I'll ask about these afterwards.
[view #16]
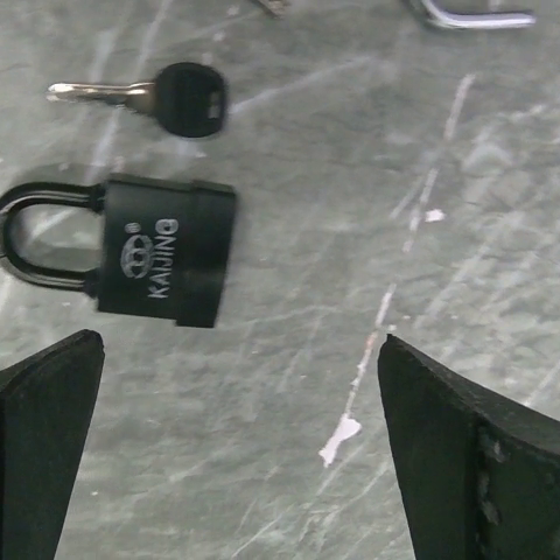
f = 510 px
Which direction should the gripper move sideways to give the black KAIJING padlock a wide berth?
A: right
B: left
A
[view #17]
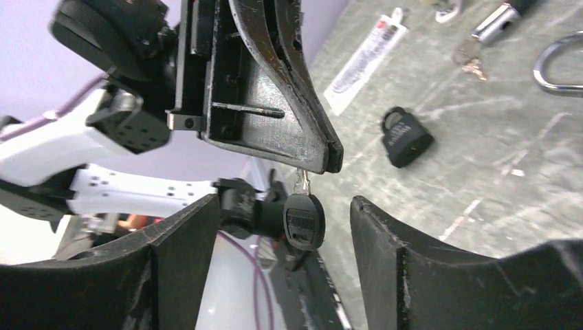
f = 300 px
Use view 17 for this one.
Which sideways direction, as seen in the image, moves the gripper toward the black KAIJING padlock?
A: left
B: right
B
